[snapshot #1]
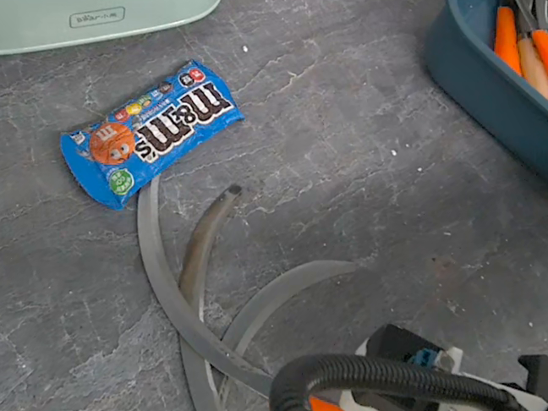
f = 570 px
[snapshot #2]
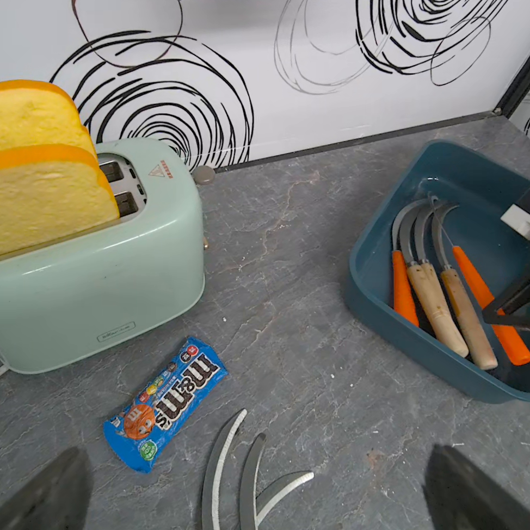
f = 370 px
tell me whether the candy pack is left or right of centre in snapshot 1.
Left

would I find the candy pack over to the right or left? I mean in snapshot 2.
Left

